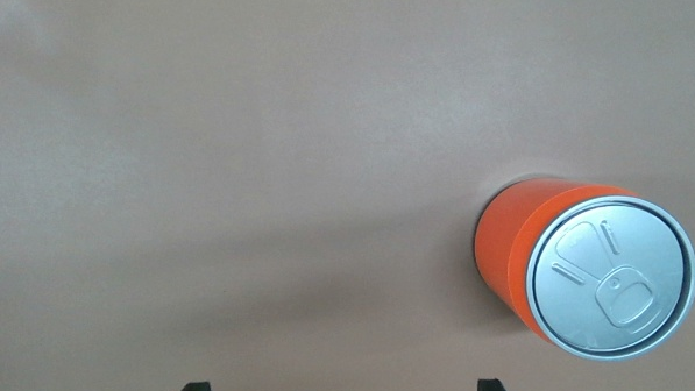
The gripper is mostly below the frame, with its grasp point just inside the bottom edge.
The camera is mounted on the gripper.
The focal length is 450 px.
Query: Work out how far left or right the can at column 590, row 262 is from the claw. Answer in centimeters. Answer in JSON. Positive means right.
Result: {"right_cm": 22}
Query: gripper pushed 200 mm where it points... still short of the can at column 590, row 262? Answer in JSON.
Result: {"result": true}
